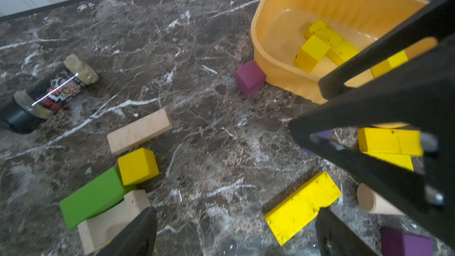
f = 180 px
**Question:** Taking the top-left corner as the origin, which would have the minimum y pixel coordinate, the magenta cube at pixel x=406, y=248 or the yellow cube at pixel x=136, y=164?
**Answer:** The yellow cube

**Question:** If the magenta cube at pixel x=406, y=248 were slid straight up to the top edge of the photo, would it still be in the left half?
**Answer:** No

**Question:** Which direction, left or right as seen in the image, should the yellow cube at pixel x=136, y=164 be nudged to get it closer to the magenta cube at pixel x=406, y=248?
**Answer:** Right

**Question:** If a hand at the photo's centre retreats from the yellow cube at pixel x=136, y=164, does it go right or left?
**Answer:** Right

